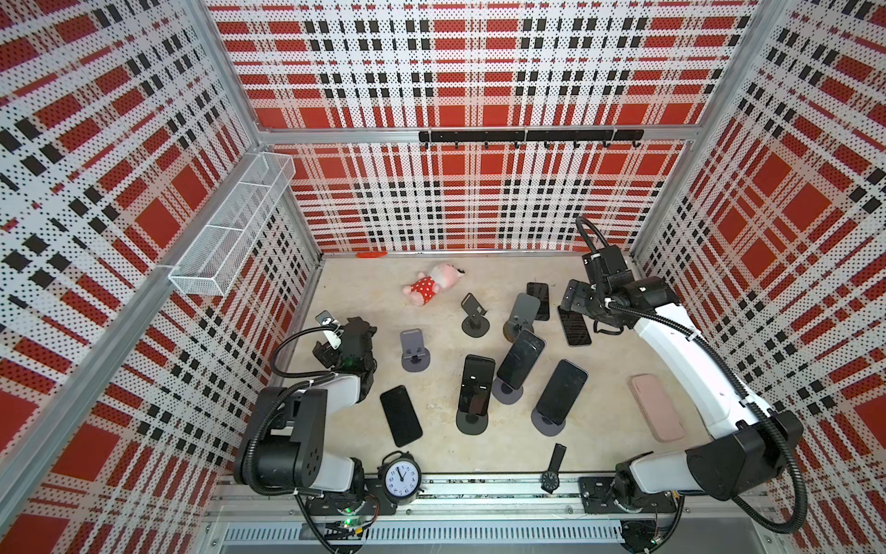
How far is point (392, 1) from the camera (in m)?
0.71
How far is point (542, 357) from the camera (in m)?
0.83
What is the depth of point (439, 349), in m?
1.00
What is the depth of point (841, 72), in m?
0.59
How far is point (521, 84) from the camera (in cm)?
83.2
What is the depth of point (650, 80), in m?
0.82
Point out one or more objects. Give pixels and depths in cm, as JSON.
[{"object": "white wire mesh basket", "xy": [209, 269], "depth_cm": 68.7}, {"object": "black alarm clock", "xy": [399, 472], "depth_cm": 75.3}, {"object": "black wristwatch", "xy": [549, 481], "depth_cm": 76.5}, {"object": "black hook rail", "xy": [486, 136], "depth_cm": 90.1}, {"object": "pink plush toy red dress", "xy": [444, 276], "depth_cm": 108.1}, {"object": "dark stand", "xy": [468, 423], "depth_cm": 85.4}]
